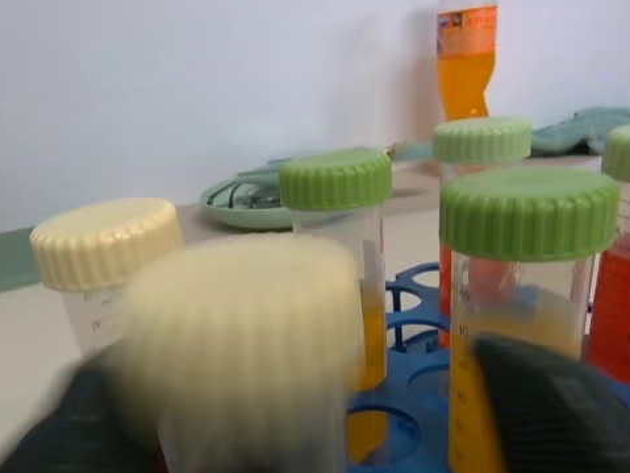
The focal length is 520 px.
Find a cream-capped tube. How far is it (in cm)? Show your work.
Pixel: (90, 249)
Opposite edges: (55, 289), (182, 247)
Size in pixels = √((182 - 55)² + (289 - 247)²) = 134 px
True size ≈ 3.1 cm
Depth = focal length · true size / size in pixels = 520 · 3.1 / 134 = 12.0 cm
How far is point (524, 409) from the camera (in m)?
0.082
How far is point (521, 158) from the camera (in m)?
0.179
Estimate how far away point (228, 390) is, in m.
0.065
